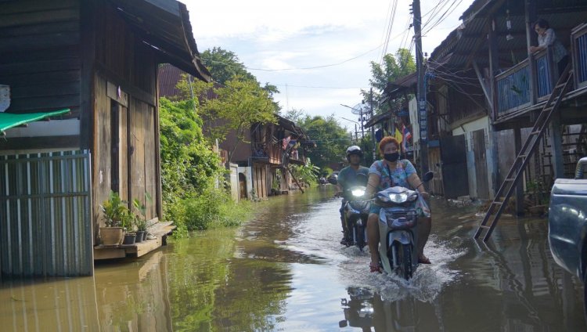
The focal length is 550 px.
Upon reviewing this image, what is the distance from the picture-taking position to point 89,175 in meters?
7.69

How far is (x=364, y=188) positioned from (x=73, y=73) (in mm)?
4763

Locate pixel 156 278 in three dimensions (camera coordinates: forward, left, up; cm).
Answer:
(766, 191, -156)

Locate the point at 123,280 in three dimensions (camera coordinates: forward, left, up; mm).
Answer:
(7539, 2335, -1573)

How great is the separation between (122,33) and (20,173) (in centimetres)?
352

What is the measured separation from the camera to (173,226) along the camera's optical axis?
12.5 meters

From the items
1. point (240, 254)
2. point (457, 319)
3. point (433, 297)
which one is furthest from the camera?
point (240, 254)

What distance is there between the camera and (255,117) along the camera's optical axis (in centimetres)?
3048

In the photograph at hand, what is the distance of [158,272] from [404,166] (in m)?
3.96

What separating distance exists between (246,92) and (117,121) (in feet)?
65.7

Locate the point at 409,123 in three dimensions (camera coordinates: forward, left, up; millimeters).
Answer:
(34281, -7248, 2660)

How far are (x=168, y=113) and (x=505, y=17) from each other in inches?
386

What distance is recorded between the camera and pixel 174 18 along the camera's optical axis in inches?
331

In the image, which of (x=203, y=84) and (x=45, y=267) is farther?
(x=203, y=84)

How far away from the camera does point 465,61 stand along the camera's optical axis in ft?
56.5

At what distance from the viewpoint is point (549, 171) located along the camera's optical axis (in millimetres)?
15742

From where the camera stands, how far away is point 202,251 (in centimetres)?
1042

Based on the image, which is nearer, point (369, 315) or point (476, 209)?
point (369, 315)

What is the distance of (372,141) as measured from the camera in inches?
2008

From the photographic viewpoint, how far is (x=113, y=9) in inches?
376

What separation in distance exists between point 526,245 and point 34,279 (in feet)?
24.8

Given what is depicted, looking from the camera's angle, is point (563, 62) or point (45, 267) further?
point (563, 62)

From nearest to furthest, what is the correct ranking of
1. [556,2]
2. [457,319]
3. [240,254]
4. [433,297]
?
[457,319] → [433,297] → [240,254] → [556,2]
